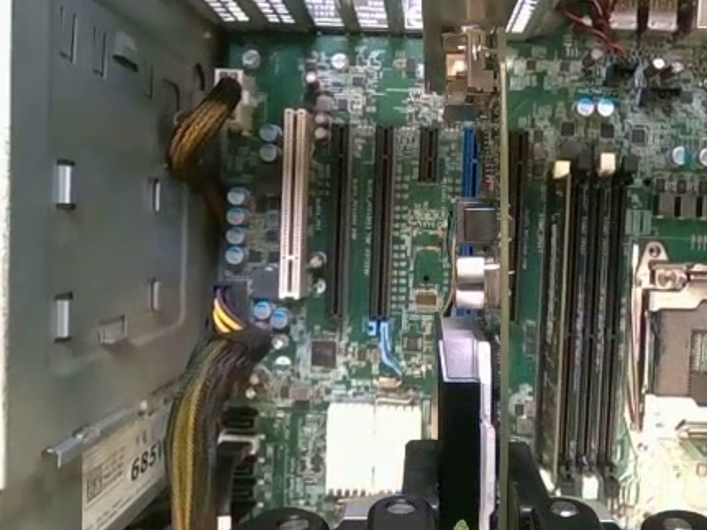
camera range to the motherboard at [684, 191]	11 inches
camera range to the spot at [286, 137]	11 inches
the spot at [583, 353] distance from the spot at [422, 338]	3 inches
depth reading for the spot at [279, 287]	12 inches
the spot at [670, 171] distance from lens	11 inches
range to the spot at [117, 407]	9 inches
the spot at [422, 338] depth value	12 inches
